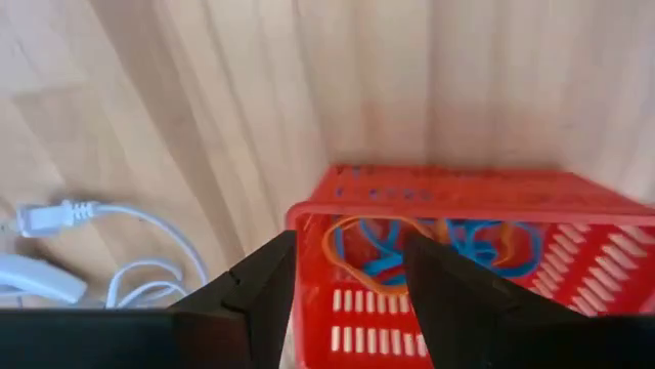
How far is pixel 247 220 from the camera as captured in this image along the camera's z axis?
0.660ft

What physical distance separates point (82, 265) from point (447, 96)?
0.852 feet

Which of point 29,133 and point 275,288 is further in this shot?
point 29,133

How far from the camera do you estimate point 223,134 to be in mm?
172

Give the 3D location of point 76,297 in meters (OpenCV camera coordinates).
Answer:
(-0.170, 0.076, 0.224)

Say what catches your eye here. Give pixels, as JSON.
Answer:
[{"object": "red mesh basket", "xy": [573, 287]}]

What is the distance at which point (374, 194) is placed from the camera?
13.6 centimetres

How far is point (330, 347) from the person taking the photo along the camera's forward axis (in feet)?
0.612

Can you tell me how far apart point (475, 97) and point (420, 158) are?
38 millimetres

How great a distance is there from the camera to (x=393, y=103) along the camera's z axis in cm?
15.8

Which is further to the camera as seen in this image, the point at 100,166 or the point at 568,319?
the point at 100,166

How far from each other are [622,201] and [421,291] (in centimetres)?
10.3

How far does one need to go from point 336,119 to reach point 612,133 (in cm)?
13.5

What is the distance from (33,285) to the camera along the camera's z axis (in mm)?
219

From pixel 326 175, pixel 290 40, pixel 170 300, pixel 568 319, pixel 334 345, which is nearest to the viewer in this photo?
pixel 568 319

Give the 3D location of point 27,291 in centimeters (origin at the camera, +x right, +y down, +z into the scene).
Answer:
(-20.6, 7.3, 22.7)

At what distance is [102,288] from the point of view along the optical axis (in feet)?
0.779

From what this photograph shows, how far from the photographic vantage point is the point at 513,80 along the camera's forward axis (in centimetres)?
14.9
